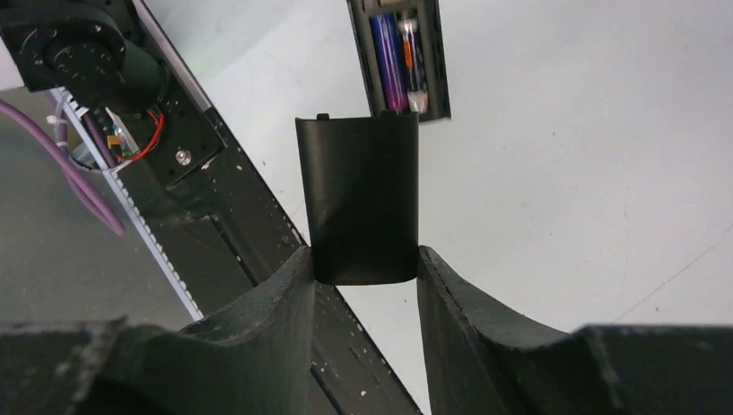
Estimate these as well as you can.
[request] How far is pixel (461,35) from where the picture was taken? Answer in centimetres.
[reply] The camera is 34.9 cm from pixel (461,35).
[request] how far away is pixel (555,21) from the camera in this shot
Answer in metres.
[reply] Its depth is about 0.339 m.
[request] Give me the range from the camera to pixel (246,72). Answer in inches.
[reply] Looks like 14.7 in.
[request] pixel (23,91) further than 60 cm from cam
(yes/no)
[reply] No.
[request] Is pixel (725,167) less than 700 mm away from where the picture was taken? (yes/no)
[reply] Yes.
